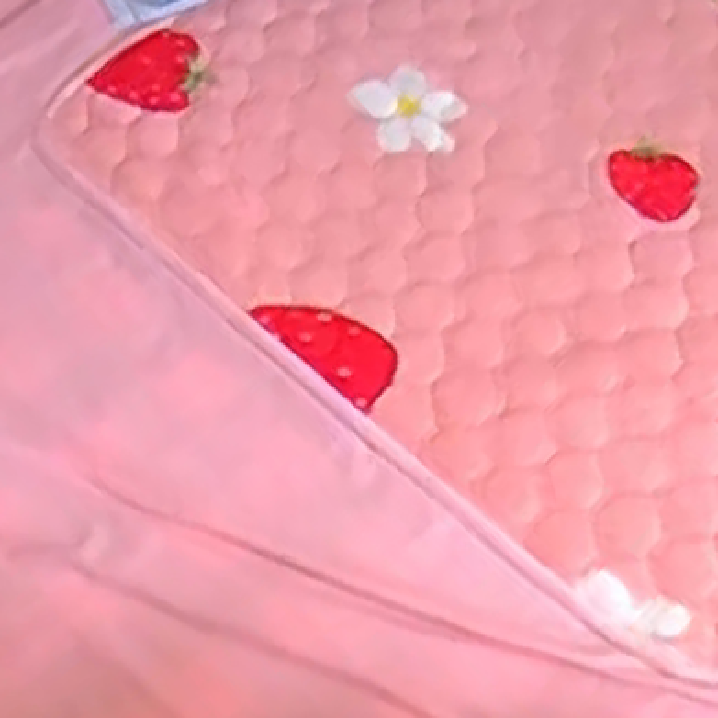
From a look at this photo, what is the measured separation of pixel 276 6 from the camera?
119.4cm

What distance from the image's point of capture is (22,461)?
94.6 cm

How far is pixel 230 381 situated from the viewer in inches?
39.43

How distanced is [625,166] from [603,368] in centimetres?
19.7

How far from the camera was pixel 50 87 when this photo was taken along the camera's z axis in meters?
1.133

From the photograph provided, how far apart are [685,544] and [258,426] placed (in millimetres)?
299

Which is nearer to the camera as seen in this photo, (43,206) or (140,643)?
(140,643)

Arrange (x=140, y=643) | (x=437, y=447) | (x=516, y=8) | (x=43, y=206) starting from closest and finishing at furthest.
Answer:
(x=140, y=643)
(x=437, y=447)
(x=43, y=206)
(x=516, y=8)

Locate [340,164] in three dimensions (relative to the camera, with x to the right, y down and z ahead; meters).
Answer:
(-0.015, -0.156, 1.102)

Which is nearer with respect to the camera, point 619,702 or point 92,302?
point 619,702

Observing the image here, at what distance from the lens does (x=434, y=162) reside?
1.118m

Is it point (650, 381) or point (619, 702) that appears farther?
point (650, 381)

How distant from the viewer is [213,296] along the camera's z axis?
40.95 inches

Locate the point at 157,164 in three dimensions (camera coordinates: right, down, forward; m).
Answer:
(-0.162, -0.157, 1.098)

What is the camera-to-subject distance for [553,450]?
982mm

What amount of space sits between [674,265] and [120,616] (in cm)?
49.6

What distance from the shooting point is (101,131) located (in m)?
1.113

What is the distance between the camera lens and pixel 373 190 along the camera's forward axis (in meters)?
1.095

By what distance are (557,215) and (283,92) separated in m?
0.247

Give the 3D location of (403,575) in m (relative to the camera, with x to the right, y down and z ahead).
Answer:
(0.028, 0.143, 0.927)

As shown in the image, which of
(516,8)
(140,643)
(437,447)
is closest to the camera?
(140,643)

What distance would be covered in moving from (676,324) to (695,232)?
9.1 centimetres

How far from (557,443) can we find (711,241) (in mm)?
224
